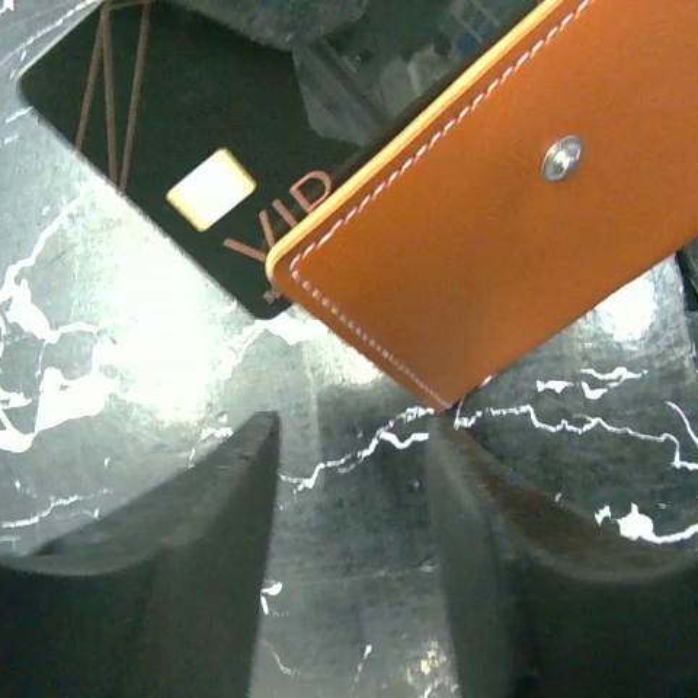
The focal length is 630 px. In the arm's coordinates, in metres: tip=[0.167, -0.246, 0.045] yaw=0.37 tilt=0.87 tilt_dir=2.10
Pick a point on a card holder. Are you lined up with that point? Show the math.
Card holder: pixel (617, 124)
Spot straight below the gripper: (370, 415)
Gap right in the picture: about 0.053 m
Gap up in the picture: about 0.059 m
Picture right, in the arm's axes = (cos(yaw), sin(yaw)) = (cos(0.37), sin(0.37)) = (0.932, 0.362)
Picture up, in the arm's axes = (-sin(yaw), cos(yaw)) = (-0.362, 0.932)
Move = gap right * picture right + gap up * picture up = 0.053 * (0.932, 0.362) + 0.059 * (-0.362, 0.932) = (0.028, 0.074) m
Target = tip + move = (0.167, -0.246) + (0.028, 0.074) = (0.195, -0.172) m
Length of the move = sqrt(0.028^2 + 0.074^2) = 0.079 m
Lined up (within 0.02 m)? 0.079 >= 0.02, so no
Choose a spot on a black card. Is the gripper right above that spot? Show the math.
Black card: pixel (223, 124)
Spot straight below the gripper: (370, 415)
Gap right in the picture: about -0.006 m
Gap up in the picture: about 0.052 m
Picture right, in the arm's axes = (cos(yaw), sin(yaw)) = (cos(0.37), sin(0.37)) = (0.932, 0.362)
Picture up, in the arm's axes = (-sin(yaw), cos(yaw)) = (-0.362, 0.932)
Move = gap right * picture right + gap up * picture up = -0.006 * (0.932, 0.362) + 0.052 * (-0.362, 0.932) = (-0.024, 0.046) m
Target = tip + move = (0.167, -0.246) + (-0.024, 0.046) = (0.143, -0.200) m
Length of the move = sqrt((-0.024)^2 + 0.046^2) = 0.052 m
Lined up (within 0.02 m)? 0.052 >= 0.02, so no
